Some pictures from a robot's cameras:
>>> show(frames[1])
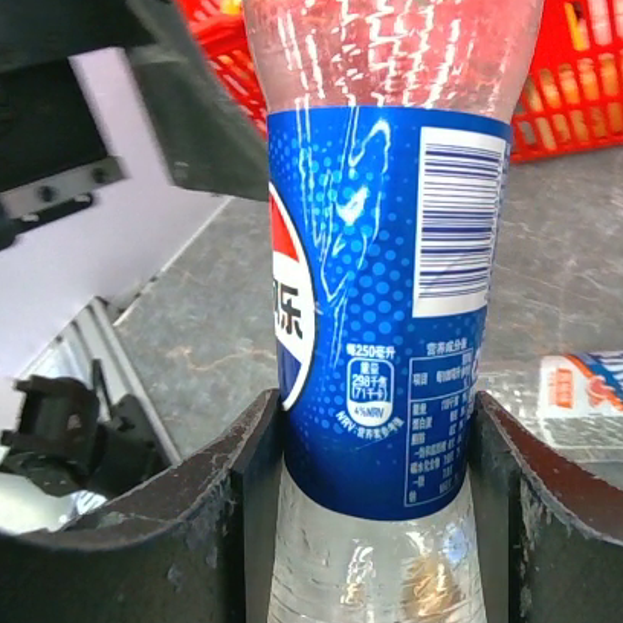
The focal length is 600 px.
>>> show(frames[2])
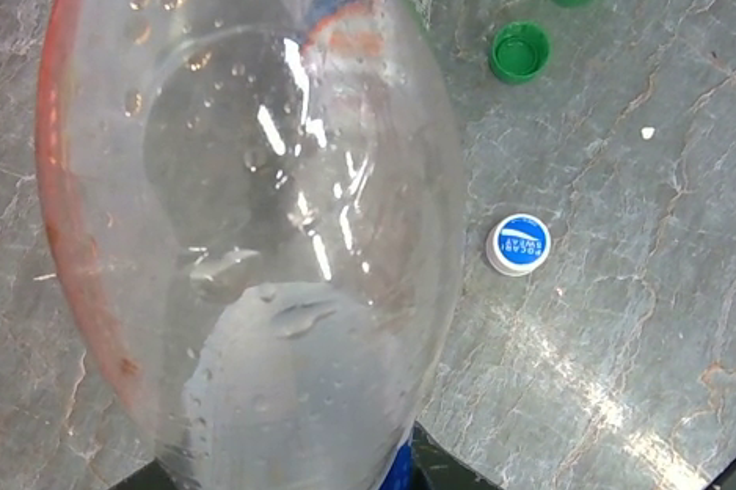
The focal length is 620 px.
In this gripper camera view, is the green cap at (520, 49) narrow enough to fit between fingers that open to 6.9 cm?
Yes
